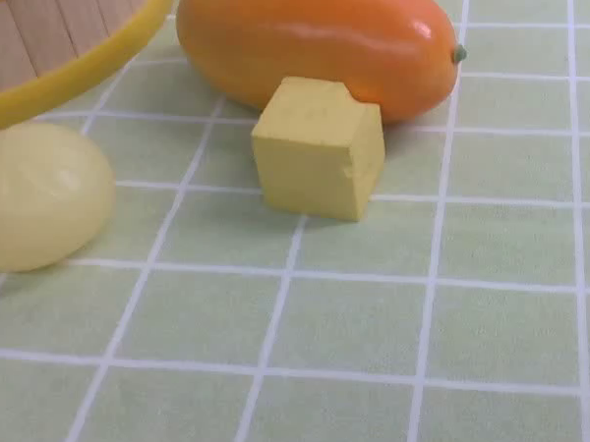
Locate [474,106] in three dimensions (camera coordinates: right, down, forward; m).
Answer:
(0.072, -0.046, 0.352)

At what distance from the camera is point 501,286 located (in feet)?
0.934

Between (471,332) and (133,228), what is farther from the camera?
(133,228)

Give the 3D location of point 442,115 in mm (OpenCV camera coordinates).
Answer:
(58, -42, 351)

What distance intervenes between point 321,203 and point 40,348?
0.333 ft

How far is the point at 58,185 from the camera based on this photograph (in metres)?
0.301

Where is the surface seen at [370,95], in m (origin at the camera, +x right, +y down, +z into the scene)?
(0.027, -0.045, 0.318)

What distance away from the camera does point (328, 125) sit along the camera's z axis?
301mm

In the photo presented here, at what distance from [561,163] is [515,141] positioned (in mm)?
21

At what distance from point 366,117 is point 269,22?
56 mm

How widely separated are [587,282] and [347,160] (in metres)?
0.088

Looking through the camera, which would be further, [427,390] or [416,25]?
[416,25]

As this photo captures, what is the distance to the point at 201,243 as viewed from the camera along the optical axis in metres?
0.317

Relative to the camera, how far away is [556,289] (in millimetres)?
280

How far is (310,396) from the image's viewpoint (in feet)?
0.870

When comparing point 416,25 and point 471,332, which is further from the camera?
point 416,25

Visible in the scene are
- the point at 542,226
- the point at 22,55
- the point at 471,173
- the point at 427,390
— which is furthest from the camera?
the point at 22,55

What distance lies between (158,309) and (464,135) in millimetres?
133

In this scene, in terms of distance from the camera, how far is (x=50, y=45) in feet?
1.222

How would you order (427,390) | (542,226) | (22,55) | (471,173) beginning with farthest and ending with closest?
(22,55)
(471,173)
(542,226)
(427,390)

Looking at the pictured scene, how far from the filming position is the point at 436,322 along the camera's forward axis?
278 millimetres

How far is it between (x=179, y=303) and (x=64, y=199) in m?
0.050

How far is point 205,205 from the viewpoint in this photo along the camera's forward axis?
33.1cm
